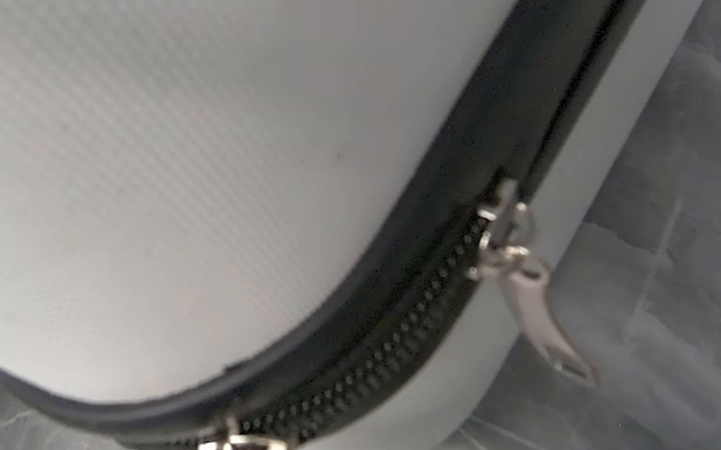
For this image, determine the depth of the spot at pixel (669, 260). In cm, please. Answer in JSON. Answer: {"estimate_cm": 19.8}
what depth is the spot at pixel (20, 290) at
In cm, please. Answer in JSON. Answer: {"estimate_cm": 5.4}
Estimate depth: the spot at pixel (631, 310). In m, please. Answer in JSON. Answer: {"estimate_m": 0.193}
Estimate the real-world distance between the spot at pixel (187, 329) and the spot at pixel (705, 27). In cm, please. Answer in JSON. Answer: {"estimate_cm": 23.1}
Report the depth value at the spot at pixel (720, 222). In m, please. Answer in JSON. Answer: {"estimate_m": 0.200}
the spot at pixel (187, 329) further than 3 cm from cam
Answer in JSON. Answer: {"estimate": true}
